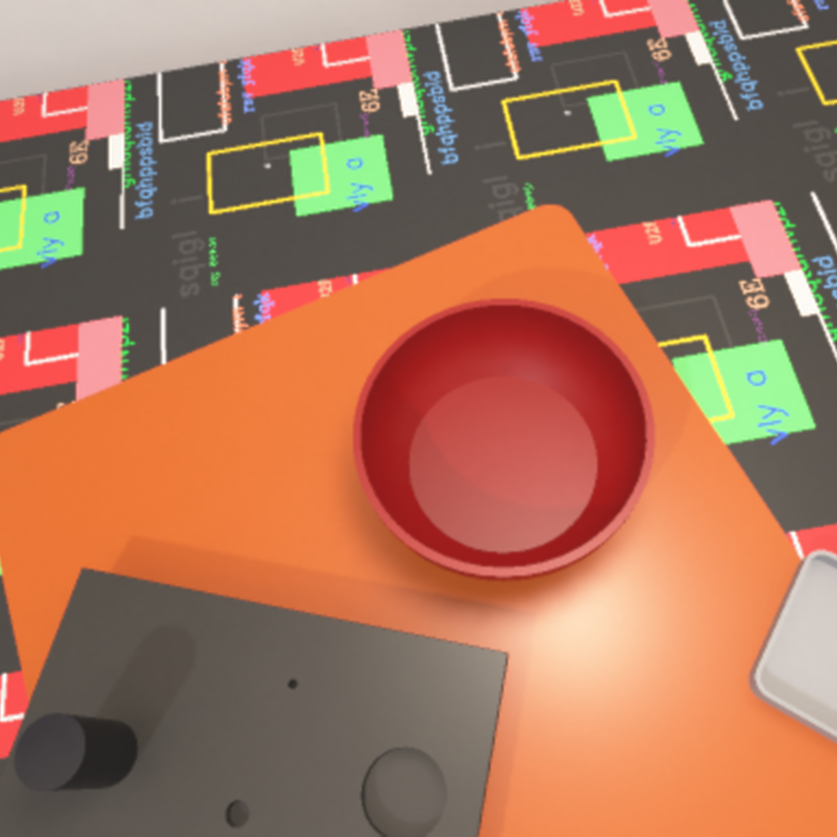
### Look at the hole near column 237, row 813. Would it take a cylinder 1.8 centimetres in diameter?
no

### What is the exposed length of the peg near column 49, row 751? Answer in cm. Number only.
4.6

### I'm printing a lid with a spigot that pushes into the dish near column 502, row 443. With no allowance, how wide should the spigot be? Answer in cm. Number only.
13.3

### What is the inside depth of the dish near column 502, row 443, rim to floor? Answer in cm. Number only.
4.4

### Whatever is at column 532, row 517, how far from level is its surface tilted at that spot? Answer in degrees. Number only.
0

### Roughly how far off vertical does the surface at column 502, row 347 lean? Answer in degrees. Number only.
31

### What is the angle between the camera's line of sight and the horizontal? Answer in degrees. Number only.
65

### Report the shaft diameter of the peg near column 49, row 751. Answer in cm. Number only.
2.8

